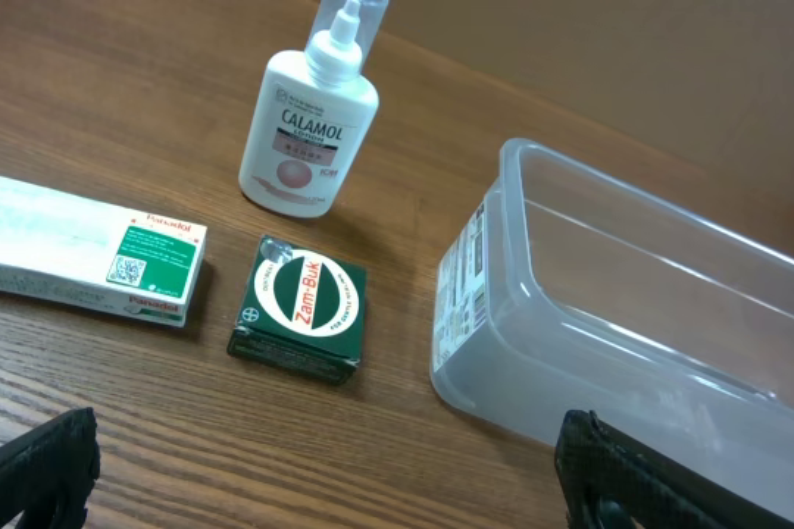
<question>you're the gripper. is the white-and-green carton located at 11,235 less than 0.42 m from your fingertips? Answer yes or no.</question>
<answer>yes</answer>
<question>Forward distance along the approach axis, fingertips to the Calamol bottle (m)?</question>
<answer>0.185 m</answer>
<question>how much do i slide the jaws over and up or down so they're lined up on the Calamol bottle
Report lengths in m.</question>
<answer>left by 0.006 m, up by 0.041 m</answer>
<question>Distance from the jaw tips to the container located at 618,310 along the approach axis (m)?</question>
<answer>0.216 m</answer>
<question>Is the fingertip distance to the small green Zam-Buk box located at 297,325 shorter than 0.08 m? Answer yes or no.</question>
<answer>no</answer>
<question>L/R offset to the container located at 618,310 from the tips (m)?</question>
<answer>right by 0.203 m</answer>
